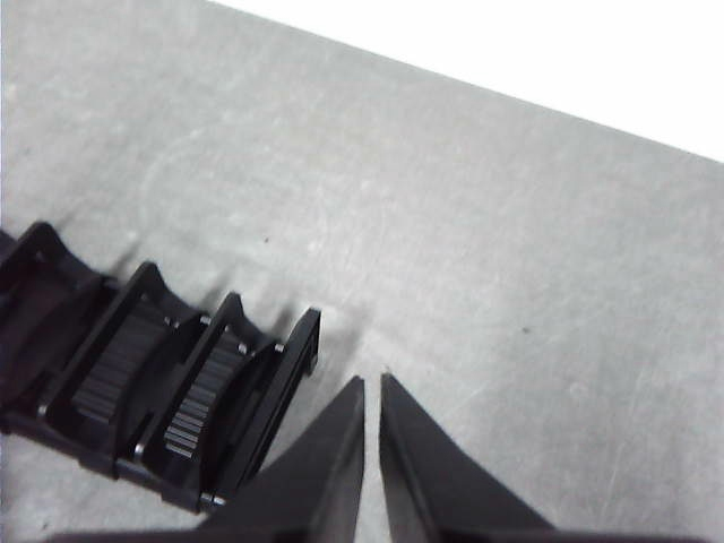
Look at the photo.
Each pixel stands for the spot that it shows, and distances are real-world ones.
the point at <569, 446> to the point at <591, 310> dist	0.123m
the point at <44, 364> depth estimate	0.335m
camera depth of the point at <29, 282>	0.347m
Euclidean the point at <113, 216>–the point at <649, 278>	0.469m
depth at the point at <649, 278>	0.463m
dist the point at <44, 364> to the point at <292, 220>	0.211m
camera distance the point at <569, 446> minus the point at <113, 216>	-0.057m
